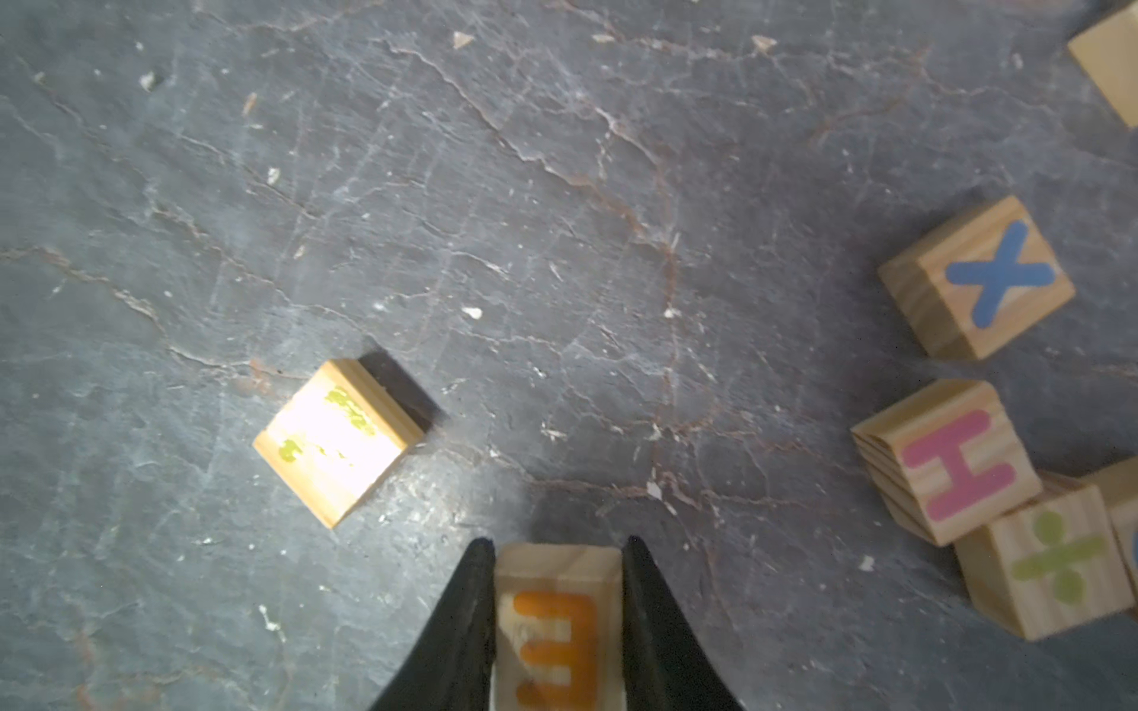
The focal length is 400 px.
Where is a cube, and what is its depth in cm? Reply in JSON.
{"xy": [341, 431], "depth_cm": 10.3}
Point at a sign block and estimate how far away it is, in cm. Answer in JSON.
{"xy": [559, 586], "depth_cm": 8.0}
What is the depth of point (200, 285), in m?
0.119
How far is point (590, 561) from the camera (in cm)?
8.4
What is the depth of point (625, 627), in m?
0.081
